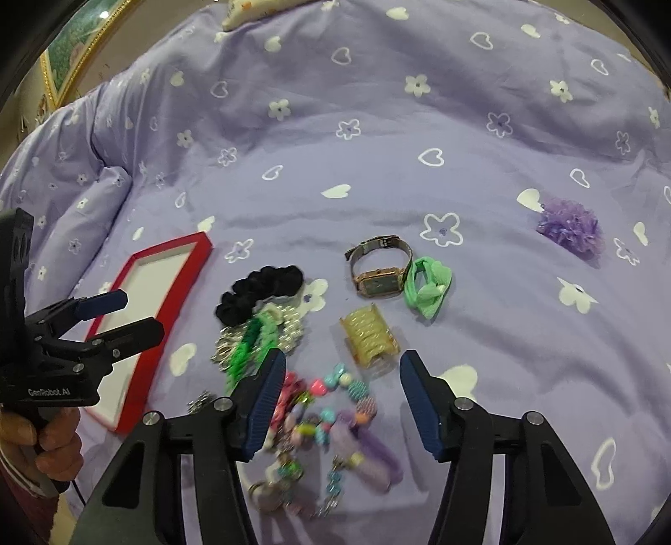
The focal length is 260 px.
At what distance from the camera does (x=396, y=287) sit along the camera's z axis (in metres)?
0.206

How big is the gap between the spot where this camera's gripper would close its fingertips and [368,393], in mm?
51

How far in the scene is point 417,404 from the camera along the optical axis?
0.289ft

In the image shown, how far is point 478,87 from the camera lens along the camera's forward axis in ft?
0.847

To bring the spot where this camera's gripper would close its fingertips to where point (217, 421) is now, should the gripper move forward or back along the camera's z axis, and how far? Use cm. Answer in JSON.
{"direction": "back", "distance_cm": 6.5}

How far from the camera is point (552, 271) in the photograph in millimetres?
168

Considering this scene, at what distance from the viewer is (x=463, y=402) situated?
0.074m

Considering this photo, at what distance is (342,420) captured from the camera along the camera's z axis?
0.445ft

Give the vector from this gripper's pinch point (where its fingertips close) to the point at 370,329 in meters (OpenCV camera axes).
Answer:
(0.018, -0.009, 0.035)

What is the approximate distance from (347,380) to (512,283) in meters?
0.152

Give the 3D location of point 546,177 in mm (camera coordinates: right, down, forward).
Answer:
(280, -150, 243)

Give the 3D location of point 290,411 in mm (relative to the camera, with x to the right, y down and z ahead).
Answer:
(-35, 87, 163)

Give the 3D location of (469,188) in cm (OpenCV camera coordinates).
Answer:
(15.3, -11.8, 26.4)

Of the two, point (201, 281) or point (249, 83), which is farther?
point (249, 83)

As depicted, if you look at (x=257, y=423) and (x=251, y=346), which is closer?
(x=257, y=423)

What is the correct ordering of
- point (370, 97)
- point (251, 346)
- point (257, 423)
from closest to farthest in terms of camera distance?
point (257, 423) < point (251, 346) < point (370, 97)

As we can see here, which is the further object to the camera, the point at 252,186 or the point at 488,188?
the point at 252,186

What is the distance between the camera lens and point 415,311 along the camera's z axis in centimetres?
19.2

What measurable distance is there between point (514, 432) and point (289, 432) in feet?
0.459

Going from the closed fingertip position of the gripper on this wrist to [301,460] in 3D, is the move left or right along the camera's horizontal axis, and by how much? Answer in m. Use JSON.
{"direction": "left", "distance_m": 0.027}

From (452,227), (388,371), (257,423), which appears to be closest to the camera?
(257,423)

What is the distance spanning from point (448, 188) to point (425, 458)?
274 mm

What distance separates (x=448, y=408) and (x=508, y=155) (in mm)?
361

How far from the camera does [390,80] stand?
318mm

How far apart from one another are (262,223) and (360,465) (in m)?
0.305

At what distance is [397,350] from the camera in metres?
0.158

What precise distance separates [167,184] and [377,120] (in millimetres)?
499
